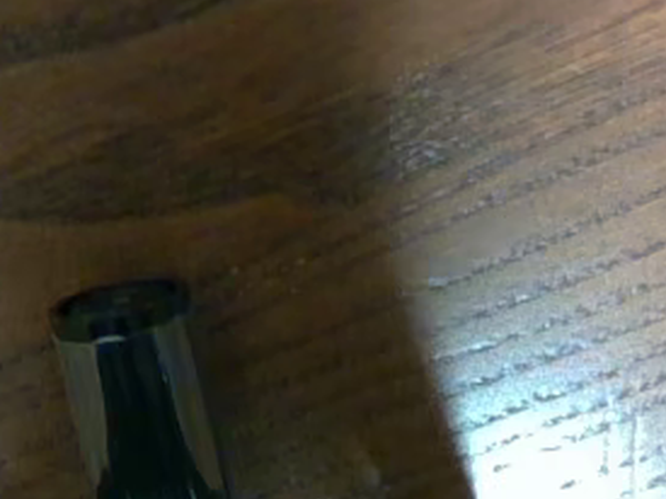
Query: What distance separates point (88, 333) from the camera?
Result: About 2.9 inches.
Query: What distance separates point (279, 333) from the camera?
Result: About 3.5 inches.
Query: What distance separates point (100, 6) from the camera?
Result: About 3.1 inches.
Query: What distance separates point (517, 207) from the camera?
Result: About 3.5 inches.
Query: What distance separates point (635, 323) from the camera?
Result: About 3.7 inches.
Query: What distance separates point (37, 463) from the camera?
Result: About 3.5 inches.
